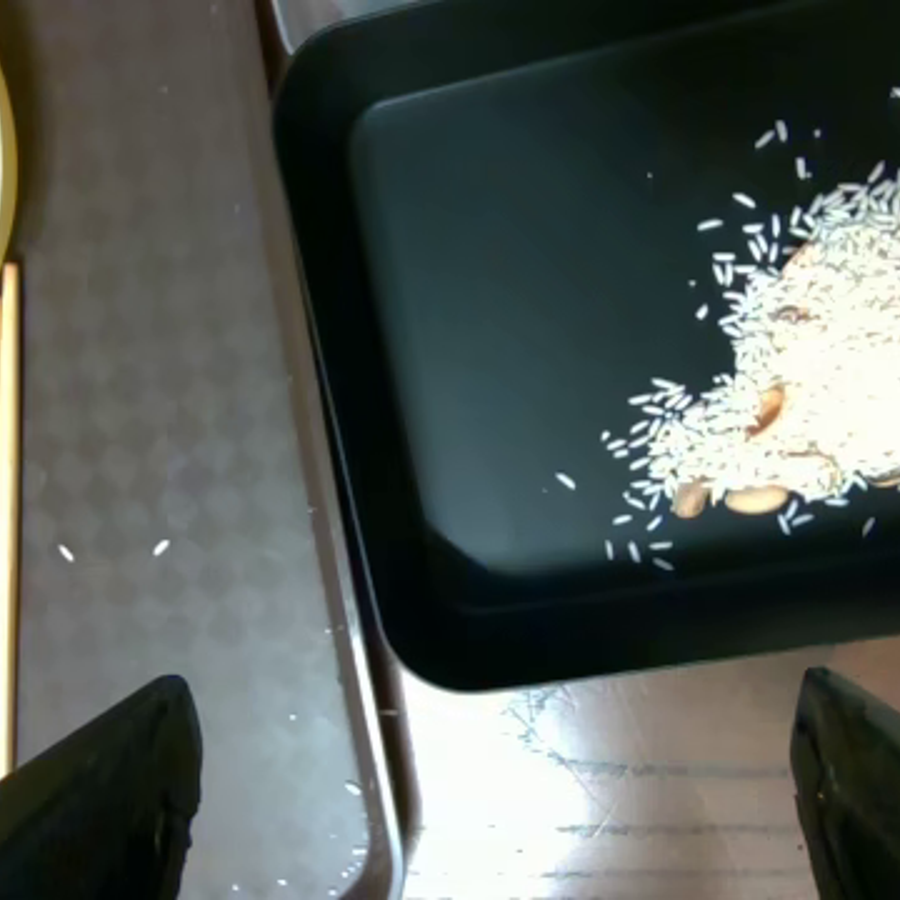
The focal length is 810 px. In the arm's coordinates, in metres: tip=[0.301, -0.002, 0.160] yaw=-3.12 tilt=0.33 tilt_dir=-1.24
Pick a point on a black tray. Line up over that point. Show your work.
Black tray: at (518, 136)
Going straight down, the gripper lands at: (537, 494)
Gap right in the image: about -0.007 m
Gap up in the image: about 0.110 m
Image right, in the arm's axes = (cos(yaw), sin(yaw)) = (cos(-3.12), sin(-3.12)) = (-1.000, -0.022)
Image up, in the arm's axes = (-sin(yaw), cos(yaw)) = (0.022, -1.000)
Move = gap right * image right + gap up * image up = -0.007 * (-1.000, -0.022) + 0.110 * (0.022, -1.000) = (0.009, -0.110) m
Target = tip + move = (0.301, -0.002) + (0.009, -0.110) = (0.310, -0.112) m
Length of the move = sqrt(0.009^2 + (-0.110)^2) = 0.110 m
Lined up before moving (within 0.02 m)? 0.110 >= 0.02, so no
